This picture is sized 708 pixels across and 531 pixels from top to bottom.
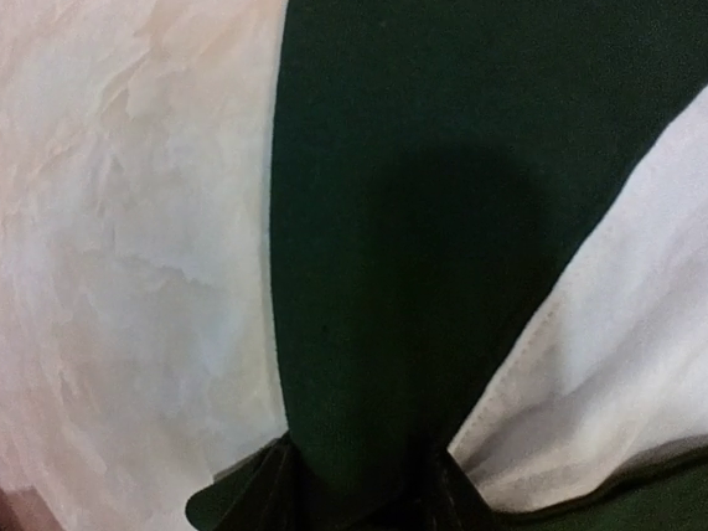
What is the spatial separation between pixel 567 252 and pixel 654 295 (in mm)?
25

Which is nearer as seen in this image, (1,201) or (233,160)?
(233,160)

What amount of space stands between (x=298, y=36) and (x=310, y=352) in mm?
78

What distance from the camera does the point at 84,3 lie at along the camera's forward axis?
108 mm

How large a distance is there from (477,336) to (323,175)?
0.166 ft

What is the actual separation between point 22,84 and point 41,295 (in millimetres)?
82

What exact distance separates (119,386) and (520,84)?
14.4cm

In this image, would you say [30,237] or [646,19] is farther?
[30,237]

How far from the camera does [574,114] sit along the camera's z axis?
0.081 metres

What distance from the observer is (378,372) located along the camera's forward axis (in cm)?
9.6

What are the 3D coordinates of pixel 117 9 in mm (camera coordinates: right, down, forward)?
(-77, -82, 105)

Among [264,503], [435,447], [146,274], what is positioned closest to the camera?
[264,503]

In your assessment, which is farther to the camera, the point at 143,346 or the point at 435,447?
the point at 143,346

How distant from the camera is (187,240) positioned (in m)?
0.107

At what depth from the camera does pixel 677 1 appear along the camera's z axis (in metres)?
0.070

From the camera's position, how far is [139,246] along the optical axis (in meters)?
0.111

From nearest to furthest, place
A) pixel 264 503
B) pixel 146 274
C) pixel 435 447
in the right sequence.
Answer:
1. pixel 264 503
2. pixel 435 447
3. pixel 146 274

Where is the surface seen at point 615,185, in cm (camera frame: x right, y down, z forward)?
(5.8, -1.7, 8.1)

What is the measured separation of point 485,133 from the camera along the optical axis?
0.284ft

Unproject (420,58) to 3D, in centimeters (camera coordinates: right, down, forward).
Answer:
(1.5, -4.7, 8.7)

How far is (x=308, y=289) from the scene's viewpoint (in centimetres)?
9.9

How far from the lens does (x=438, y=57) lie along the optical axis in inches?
3.40

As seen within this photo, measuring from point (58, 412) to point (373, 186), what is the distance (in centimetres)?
14.7
